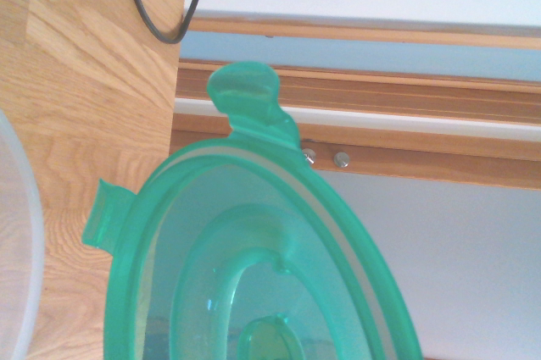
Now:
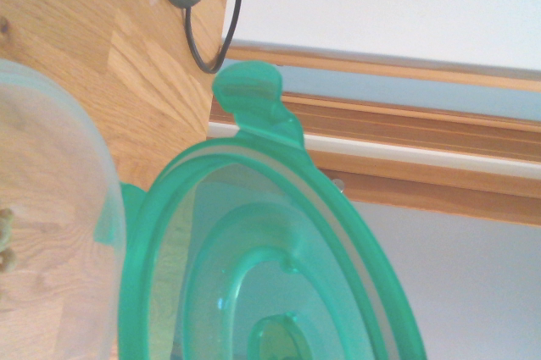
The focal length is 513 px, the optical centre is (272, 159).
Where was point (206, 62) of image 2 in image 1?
[165, 31]
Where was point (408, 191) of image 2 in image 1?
[415, 161]
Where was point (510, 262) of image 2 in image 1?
[522, 228]
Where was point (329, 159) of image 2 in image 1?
[333, 133]
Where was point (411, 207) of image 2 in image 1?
[419, 178]
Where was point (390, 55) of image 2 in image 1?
[378, 17]
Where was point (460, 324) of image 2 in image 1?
[473, 293]
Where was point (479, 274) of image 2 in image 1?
[491, 242]
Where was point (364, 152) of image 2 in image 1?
[368, 124]
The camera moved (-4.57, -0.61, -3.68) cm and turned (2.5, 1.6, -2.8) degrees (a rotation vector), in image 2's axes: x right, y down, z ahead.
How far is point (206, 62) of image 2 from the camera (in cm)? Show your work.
In image 1: (165, 31)
Lens distortion: small
With the camera's turn undone = (165, 31) rotated by (-2.5, -1.6, 2.8) degrees = (157, 48)
Parallax in x = 157 - 206 = -49 px
Pixels from centre = 157 - 272 = -115 px
Depth = (focal length * move right - pixels from centre * move ahead) / parallax = (513 * (-4.57) - (-115) * (-3.68)) / (-49) = (-2344.41 - 423.2) / (-49) = -2767.61 / (-49) = 56.5 cm
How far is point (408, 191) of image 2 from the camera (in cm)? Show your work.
In image 1: (415, 161)
Lens distortion: small
With the camera's turn undone = (415, 161) rotated by (-2.5, -1.6, 2.8) degrees = (399, 190)
Parallax in x = 399 - 408 = -9 px, too small to triangulate
Depth ≈ 214.9 cm
